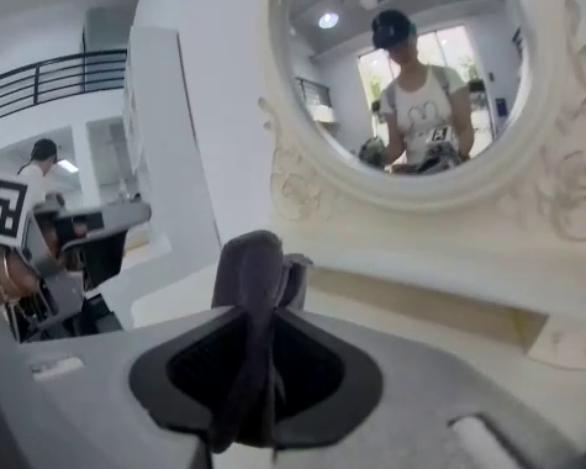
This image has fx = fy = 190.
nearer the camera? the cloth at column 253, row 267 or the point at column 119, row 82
cloth at column 253, row 267
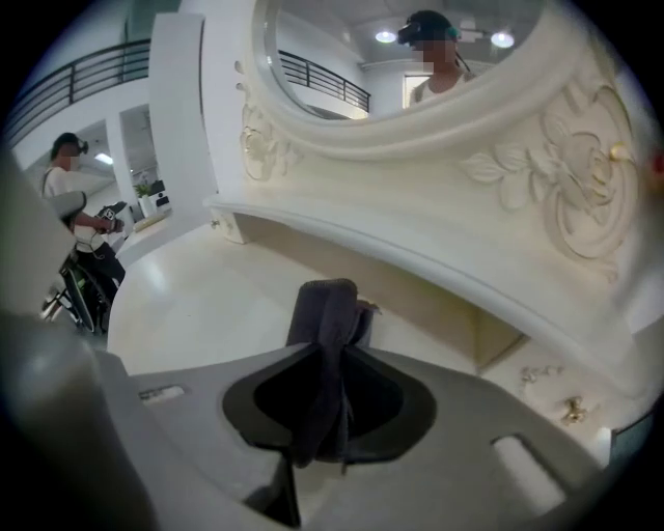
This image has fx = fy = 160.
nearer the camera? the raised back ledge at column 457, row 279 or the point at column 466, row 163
raised back ledge at column 457, row 279
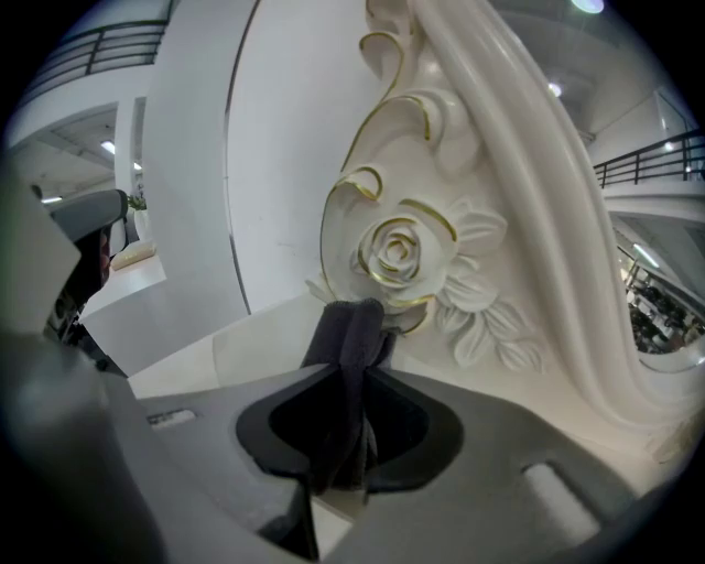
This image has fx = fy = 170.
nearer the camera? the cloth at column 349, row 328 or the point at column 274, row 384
point at column 274, row 384
